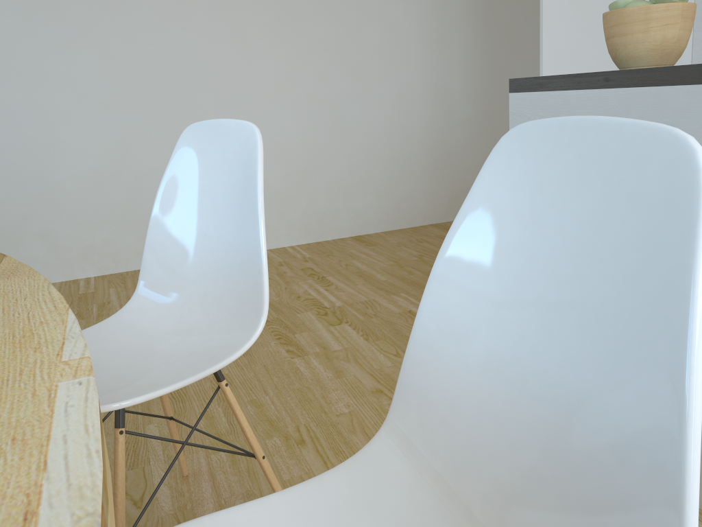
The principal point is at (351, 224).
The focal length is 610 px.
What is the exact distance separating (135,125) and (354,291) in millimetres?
1615

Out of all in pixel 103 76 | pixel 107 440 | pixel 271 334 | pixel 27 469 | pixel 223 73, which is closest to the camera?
pixel 27 469

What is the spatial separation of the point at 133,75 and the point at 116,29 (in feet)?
0.82

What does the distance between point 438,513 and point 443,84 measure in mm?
3765

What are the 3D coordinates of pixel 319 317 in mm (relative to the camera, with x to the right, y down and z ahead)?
(-136, 400, 2636)

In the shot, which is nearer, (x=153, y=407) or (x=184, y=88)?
(x=153, y=407)

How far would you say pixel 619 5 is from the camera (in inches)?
58.9

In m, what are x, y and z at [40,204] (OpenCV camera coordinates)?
(-1.72, -0.12, 3.35)

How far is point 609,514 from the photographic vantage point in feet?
1.57

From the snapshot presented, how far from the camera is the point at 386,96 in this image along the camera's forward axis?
4.02 m

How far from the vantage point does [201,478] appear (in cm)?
155

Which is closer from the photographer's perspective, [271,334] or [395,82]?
[271,334]

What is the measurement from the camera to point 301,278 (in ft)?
10.5

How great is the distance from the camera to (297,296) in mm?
2940

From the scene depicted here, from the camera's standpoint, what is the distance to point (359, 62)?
391 cm

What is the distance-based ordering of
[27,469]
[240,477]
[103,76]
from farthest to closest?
[103,76] → [240,477] → [27,469]

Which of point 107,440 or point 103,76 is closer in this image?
point 107,440

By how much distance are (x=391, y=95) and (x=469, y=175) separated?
2.75 ft

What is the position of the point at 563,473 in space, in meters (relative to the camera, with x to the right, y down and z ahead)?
(0.19, 0.22, 0.54)

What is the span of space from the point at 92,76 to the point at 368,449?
315cm

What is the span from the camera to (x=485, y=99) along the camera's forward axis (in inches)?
170

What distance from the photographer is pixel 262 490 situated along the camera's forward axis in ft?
4.88

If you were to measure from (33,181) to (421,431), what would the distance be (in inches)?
126
